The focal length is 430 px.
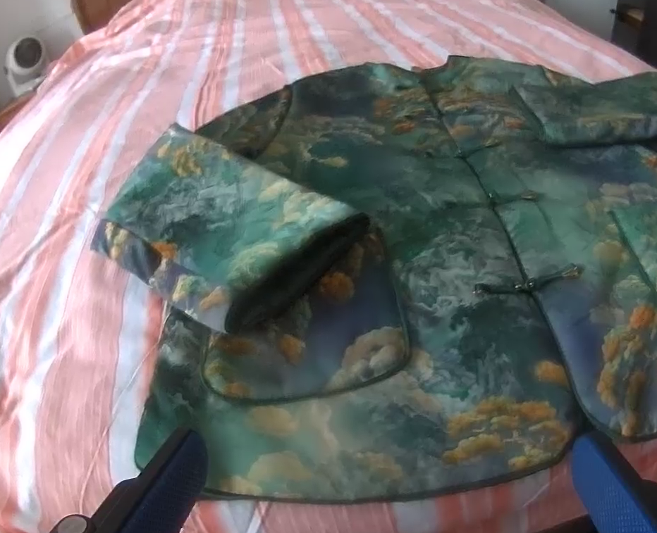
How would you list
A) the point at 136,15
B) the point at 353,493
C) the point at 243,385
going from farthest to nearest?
the point at 136,15
the point at 243,385
the point at 353,493

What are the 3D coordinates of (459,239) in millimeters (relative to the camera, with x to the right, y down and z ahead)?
(101, -22, 328)

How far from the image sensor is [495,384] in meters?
0.245

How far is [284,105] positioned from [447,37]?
48.7cm

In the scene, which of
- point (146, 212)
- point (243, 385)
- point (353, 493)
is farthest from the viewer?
point (146, 212)

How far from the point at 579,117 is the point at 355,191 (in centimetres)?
28.1

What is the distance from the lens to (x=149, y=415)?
25.3 cm

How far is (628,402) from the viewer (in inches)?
8.40

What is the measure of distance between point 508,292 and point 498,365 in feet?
0.211

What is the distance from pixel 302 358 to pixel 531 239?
0.201m

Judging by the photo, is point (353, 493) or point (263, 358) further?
point (263, 358)

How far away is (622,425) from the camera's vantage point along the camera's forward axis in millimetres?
206

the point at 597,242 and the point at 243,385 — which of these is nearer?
the point at 243,385

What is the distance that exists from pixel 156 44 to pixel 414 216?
116.5 centimetres

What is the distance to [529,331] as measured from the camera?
0.263 metres

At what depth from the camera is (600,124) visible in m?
0.400

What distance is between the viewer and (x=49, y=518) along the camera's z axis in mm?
242

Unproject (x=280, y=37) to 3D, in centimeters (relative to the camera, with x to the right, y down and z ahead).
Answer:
(-13.0, -54.9, 93.9)

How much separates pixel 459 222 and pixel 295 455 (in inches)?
8.78

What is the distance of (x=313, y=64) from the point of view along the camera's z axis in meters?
0.743

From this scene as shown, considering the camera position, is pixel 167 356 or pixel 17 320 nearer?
pixel 167 356

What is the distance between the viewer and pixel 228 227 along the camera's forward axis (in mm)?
348

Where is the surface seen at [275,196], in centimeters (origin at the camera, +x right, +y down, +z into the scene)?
(-4.5, -6.0, 37.0)
